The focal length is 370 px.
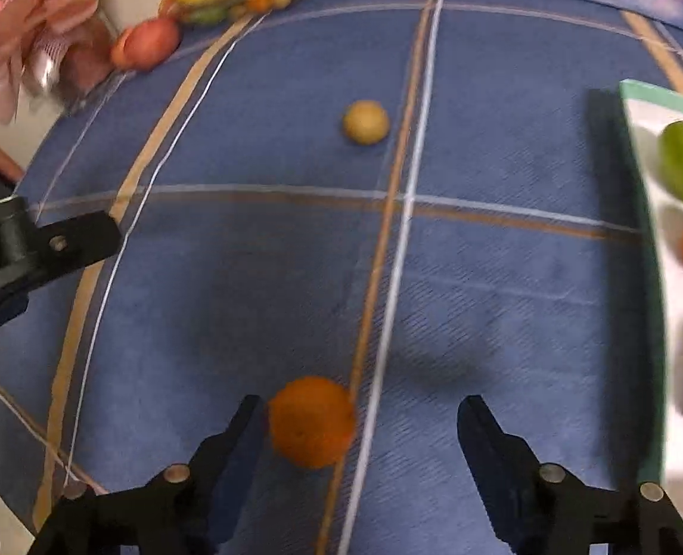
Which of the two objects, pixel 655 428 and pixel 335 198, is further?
pixel 335 198

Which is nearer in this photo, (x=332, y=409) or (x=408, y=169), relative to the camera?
(x=332, y=409)

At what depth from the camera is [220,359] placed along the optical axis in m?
0.17

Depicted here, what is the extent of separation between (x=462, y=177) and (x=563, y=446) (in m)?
0.14

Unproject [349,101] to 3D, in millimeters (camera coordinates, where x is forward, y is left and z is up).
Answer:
(224, -4, 118)

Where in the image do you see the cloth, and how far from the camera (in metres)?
(481, 285), 0.154 metres

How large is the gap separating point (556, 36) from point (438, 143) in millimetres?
165

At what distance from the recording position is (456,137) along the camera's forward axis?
0.19m

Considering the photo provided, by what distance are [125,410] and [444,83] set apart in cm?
28.5

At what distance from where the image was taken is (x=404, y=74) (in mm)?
222

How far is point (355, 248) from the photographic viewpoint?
7.03 inches

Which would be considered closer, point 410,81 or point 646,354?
point 646,354

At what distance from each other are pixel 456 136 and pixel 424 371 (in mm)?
130

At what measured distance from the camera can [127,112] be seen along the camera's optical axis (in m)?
0.34

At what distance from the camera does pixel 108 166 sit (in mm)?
300

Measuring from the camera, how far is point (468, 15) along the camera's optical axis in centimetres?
23.9

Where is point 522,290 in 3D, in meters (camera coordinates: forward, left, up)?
(0.147, -0.079, -0.005)

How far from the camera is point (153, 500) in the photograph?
63 millimetres
